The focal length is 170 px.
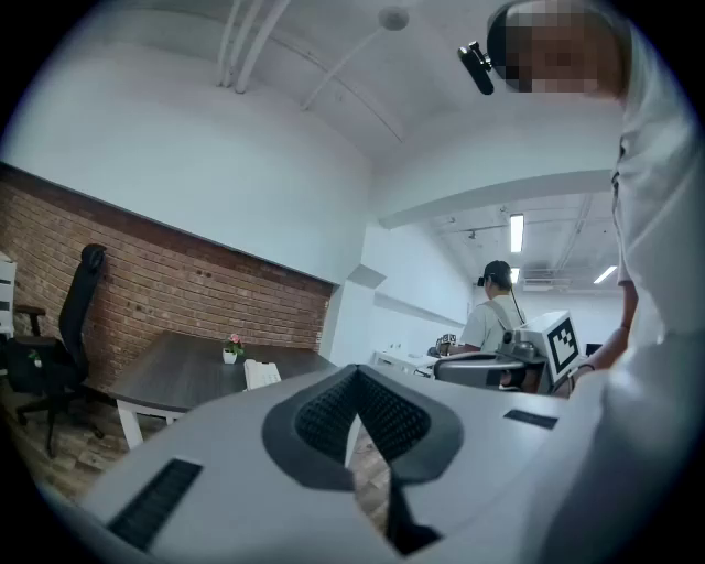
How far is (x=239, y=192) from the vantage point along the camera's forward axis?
0.97 meters

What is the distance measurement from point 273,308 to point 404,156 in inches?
79.88

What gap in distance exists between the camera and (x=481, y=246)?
3.12m

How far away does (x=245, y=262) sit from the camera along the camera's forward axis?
1.14 m

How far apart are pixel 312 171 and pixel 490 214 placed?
108.70 inches

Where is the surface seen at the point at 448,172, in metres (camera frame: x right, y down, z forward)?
(0.778, -0.895, 1.094)

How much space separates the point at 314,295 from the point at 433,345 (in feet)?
9.70

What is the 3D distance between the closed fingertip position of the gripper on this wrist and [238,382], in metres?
0.81

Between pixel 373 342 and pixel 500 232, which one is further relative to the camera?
pixel 500 232

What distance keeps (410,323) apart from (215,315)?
2542 millimetres

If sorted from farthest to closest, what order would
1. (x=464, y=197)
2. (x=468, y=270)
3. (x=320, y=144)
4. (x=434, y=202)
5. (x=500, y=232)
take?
1. (x=468, y=270)
2. (x=500, y=232)
3. (x=320, y=144)
4. (x=434, y=202)
5. (x=464, y=197)

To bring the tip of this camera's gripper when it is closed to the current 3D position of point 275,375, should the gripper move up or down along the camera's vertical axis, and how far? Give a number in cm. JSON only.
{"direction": "down", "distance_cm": 38.9}

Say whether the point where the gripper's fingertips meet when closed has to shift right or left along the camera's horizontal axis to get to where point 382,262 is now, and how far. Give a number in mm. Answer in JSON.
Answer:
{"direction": "right", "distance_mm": 288}

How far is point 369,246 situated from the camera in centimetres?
151.1

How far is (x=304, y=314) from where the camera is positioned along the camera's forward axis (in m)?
1.46

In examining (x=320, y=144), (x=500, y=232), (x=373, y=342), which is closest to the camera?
(x=320, y=144)

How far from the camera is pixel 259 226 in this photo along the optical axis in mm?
1081

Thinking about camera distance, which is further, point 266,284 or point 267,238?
point 266,284

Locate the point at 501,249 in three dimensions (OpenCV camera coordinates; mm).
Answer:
(3405, -756, 3022)

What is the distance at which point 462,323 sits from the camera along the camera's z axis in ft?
13.77

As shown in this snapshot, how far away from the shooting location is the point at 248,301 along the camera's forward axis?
3.779 feet

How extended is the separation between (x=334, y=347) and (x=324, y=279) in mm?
621

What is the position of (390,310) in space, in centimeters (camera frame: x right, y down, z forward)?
(52.0, 38.4, 225.3)

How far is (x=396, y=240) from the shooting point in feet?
6.93

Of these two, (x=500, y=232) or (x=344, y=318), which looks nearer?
(x=344, y=318)

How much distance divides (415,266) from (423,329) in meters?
1.28

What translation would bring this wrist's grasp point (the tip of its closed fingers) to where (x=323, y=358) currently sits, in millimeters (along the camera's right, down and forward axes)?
(-253, 578, 1183)
